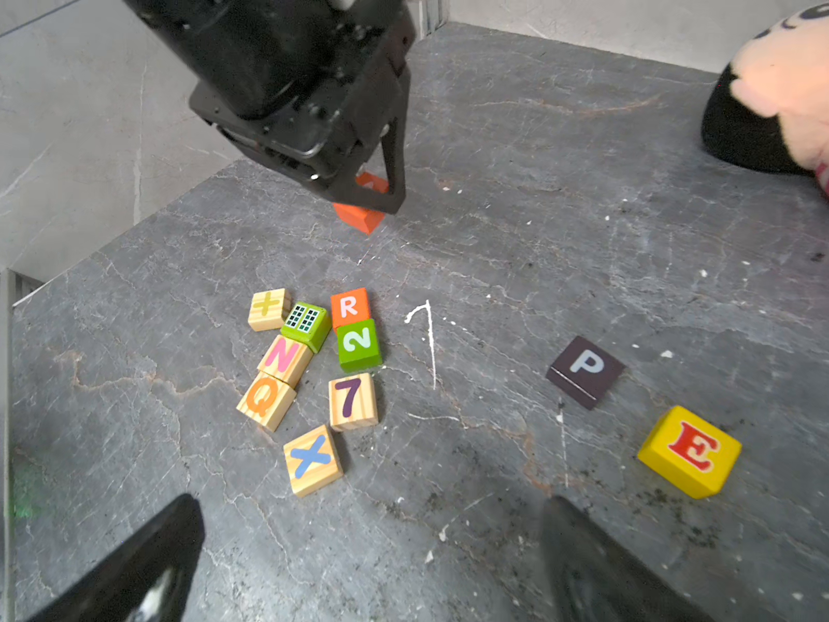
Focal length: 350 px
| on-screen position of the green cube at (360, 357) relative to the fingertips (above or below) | above |
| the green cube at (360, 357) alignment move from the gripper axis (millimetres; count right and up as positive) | (-12, -48) |
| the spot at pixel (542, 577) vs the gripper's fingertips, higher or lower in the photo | lower |
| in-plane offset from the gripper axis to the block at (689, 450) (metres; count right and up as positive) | (0.154, -0.046) |
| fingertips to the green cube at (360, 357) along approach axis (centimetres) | 14.2 |
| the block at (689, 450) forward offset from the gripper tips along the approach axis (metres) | 0.063 |
